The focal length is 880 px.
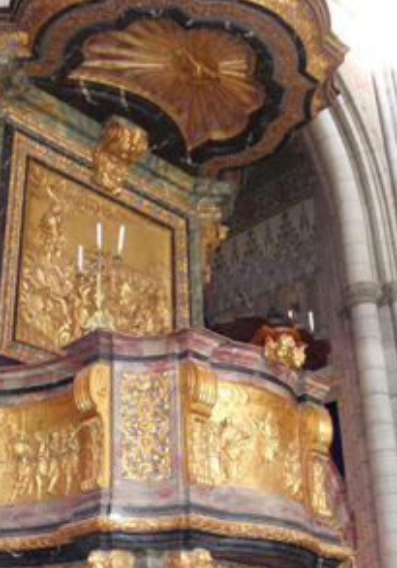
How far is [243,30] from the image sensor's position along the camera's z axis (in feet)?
17.3

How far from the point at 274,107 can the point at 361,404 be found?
11.9ft

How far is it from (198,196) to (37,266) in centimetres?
173

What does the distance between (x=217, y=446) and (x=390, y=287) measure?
208 inches

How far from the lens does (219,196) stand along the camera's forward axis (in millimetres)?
6612

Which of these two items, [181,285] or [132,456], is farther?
[181,285]

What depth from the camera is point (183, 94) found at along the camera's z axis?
18.7 ft

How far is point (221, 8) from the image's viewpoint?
5124mm

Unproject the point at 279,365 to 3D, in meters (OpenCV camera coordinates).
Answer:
(0.38, 0.39, 4.21)

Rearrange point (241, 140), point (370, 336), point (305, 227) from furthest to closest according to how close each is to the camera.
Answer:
point (305, 227)
point (370, 336)
point (241, 140)

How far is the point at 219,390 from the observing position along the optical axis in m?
3.96

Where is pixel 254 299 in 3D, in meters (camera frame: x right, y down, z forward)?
(0.91, 0.27, 14.74)

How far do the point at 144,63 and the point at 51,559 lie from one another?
10.3 feet

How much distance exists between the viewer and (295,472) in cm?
414

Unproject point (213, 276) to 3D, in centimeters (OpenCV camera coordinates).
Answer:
(26, -13, 1586)

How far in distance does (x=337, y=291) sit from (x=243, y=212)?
21.3ft

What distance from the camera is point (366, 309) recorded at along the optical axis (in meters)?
8.65

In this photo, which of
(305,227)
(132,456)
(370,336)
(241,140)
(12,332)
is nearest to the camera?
(132,456)

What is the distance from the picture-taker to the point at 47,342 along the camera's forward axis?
503 cm

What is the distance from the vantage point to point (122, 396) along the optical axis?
3.70 metres

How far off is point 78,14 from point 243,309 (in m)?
9.90

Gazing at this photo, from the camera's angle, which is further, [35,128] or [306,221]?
[306,221]

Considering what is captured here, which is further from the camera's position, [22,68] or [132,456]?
[22,68]
